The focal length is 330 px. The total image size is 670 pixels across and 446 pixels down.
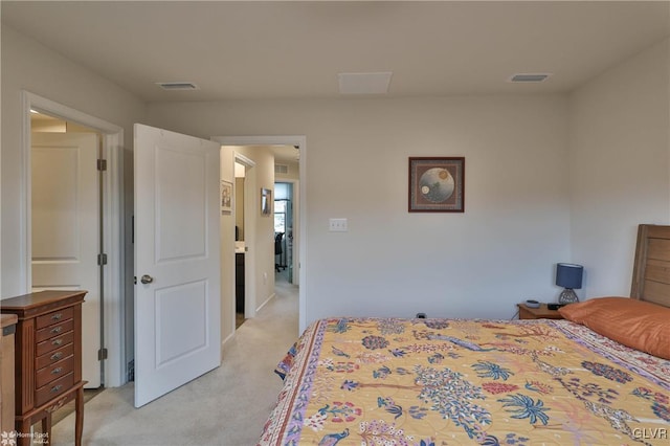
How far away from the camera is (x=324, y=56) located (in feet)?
7.25

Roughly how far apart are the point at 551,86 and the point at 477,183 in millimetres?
955

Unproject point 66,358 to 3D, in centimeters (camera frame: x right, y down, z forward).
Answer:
(-147, 74, 182)

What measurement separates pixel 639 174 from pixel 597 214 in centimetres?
47

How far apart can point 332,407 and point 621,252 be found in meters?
2.43

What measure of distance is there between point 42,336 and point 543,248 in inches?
142

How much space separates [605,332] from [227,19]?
2658 millimetres

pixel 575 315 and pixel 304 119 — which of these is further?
pixel 304 119

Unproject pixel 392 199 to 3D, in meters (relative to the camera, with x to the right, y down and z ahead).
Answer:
(0.52, -0.22, 3.04)

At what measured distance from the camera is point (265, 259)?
508cm

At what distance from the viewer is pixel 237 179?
16.1ft

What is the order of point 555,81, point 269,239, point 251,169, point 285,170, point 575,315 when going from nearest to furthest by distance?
point 575,315, point 555,81, point 251,169, point 269,239, point 285,170

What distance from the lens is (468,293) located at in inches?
119

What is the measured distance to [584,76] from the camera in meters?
2.57

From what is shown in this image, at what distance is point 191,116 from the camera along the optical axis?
10.2ft

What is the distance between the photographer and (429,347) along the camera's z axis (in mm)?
1694

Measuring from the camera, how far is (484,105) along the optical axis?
9.75 feet

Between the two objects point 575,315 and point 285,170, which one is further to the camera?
point 285,170

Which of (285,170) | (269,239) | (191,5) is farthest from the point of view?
(285,170)

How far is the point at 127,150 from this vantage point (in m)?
2.74

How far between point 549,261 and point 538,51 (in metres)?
1.77

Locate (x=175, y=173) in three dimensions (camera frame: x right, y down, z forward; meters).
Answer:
(-1.25, -0.39, 2.61)
